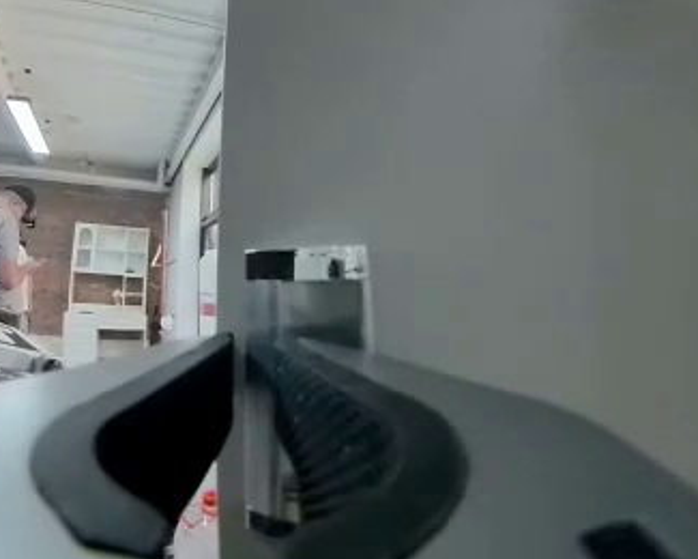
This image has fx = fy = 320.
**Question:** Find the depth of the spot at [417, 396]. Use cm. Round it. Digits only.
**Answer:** 8

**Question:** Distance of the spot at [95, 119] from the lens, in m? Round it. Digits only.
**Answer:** 2.40

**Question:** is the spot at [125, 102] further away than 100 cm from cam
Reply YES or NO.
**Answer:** YES

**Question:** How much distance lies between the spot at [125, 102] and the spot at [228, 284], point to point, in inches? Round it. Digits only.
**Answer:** 131

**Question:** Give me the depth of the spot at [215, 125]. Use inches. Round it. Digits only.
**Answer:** 99

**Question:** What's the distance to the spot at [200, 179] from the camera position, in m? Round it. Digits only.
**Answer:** 3.57

